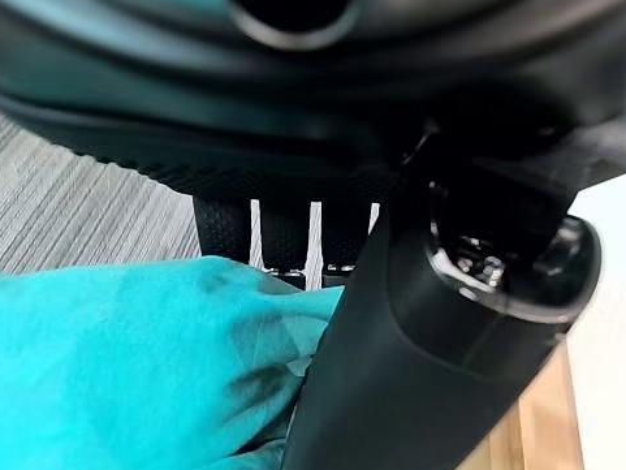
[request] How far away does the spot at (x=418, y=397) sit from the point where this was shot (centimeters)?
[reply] That's 6.4 centimeters.
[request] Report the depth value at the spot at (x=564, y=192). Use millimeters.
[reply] Maybe 65 millimeters.
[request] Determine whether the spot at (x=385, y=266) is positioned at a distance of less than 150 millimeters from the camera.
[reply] Yes.
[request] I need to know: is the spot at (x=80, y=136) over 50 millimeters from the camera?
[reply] Yes.
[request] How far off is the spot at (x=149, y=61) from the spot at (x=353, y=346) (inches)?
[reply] The distance is about 2.1 inches.
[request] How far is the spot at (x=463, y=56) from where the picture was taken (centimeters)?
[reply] Close to 5.3 centimeters.
